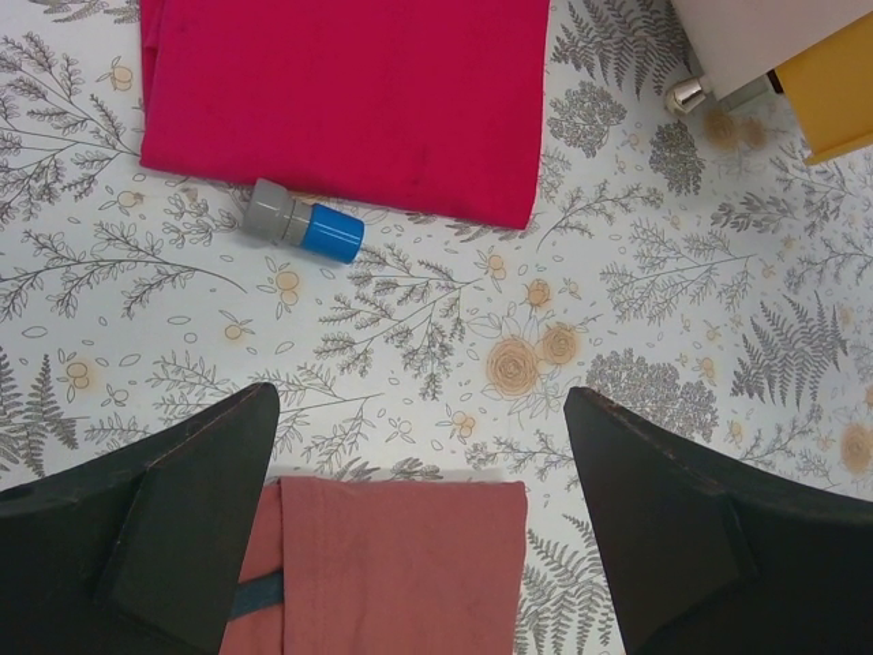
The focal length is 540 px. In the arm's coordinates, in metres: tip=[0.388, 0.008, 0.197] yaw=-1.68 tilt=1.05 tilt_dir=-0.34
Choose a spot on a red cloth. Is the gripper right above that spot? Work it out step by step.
Red cloth: pixel (396, 103)
Where the gripper would land: (311, 399)
Error right in the picture ≈ 0.040 m
Error up in the picture ≈ 0.179 m
Picture right, in the arm's axes = (cos(yaw), sin(yaw)) = (cos(-1.68), sin(-1.68)) = (-0.109, -0.994)
Picture up, in the arm's axes = (-sin(yaw), cos(yaw)) = (0.994, -0.109)
Move = error right × picture right + error up × picture up = 0.040 × (-0.109, -0.994) + 0.179 × (0.994, -0.109) = (0.174, -0.059) m
Target = tip + move = (0.388, 0.008) + (0.174, -0.059) = (0.562, -0.051) m
Length of the move = √(0.174² + (-0.059)²) = 0.184 m
Lined up (within 0.02 m)? 0.184 ≥ 0.02, so no
